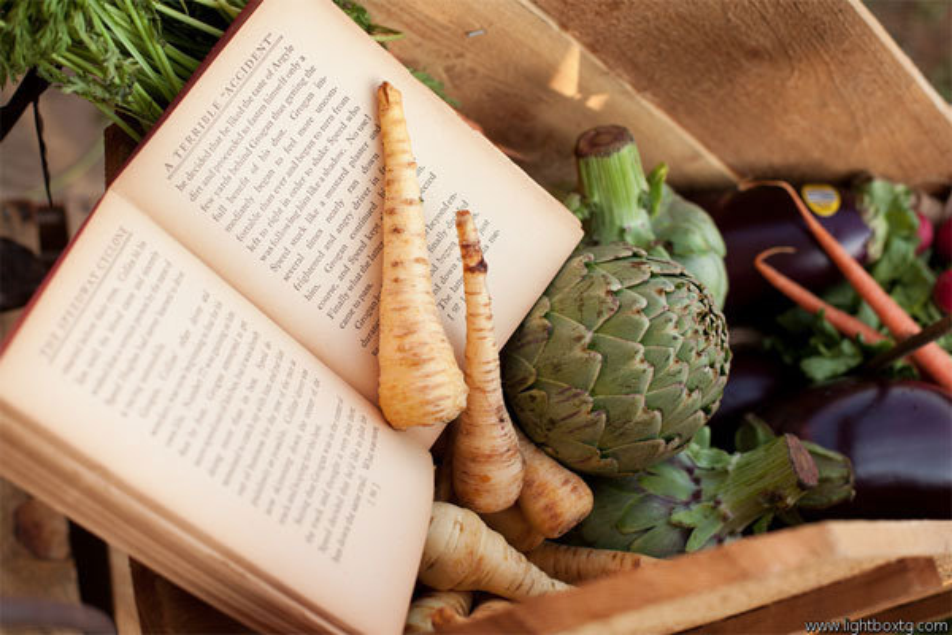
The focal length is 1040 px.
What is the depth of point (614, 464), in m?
0.50
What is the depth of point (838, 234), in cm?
64.9
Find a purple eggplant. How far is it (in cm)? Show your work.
Pixel: (778, 229)
Opposite edges: (724, 262), (862, 218)
Span in pixels = √((862 - 724)² + (262 - 218)²) = 145 px
True span ≈ 8.9 cm
Depth = focal length · true span / span in pixels = 1040 · 8.9 / 145 = 63.8 cm
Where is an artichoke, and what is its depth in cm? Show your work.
Pixel: (695, 499)
Opposite edges: (568, 537), (813, 464)
Span in pixels = √((813 - 568)² + (537 - 464)²) = 256 px
True span ≈ 12.6 cm
Depth = focal length · true span / span in pixels = 1040 · 12.6 / 256 = 51.2 cm
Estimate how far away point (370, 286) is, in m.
0.46
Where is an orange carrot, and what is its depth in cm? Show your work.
Pixel: (811, 299)
Opposite edges: (756, 257), (879, 340)
Span in pixels = √((879 - 756)² + (340 - 257)²) = 148 px
True span ≈ 9.1 cm
Depth = focal length · true span / span in pixels = 1040 · 9.1 / 148 = 63.9 cm
